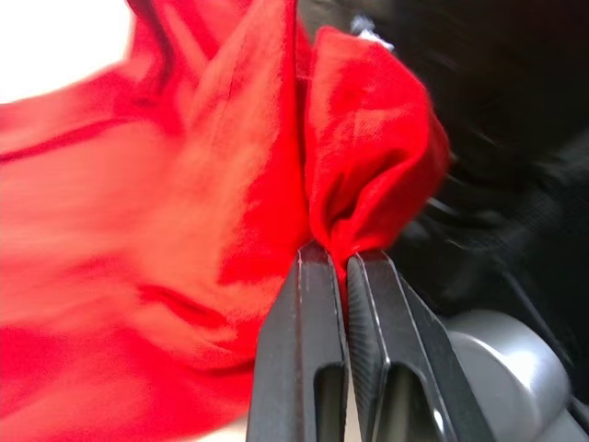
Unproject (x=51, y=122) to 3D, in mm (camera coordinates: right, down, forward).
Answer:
(-156, -63, 230)

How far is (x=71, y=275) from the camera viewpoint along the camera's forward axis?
0.17m

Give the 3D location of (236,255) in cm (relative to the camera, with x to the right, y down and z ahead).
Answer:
(-1.6, 1.0, 10.2)

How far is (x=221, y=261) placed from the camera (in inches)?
4.15

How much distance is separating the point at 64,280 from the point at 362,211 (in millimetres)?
149

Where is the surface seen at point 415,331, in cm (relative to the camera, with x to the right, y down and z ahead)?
(2.2, 2.0, 6.5)

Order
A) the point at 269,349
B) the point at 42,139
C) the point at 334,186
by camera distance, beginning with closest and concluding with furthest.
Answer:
1. the point at 269,349
2. the point at 334,186
3. the point at 42,139

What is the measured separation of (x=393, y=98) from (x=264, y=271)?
0.06 m

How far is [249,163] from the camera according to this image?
10.2cm

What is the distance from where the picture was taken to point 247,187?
0.10 metres

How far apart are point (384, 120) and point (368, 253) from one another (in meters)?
0.03

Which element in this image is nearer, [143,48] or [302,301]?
[302,301]

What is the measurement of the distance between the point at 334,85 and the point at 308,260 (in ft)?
0.15

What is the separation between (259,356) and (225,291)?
0.04 metres

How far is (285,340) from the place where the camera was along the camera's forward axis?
0.206ft

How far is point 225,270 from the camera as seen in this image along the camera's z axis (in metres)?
0.10

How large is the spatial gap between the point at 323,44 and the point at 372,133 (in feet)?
0.10

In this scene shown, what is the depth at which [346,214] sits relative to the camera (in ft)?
0.29

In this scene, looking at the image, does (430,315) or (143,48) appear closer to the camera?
(430,315)

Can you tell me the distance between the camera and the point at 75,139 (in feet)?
0.73

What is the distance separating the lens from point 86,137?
0.728 ft

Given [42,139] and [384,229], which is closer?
[384,229]

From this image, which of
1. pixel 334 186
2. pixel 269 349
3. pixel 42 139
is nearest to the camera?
pixel 269 349
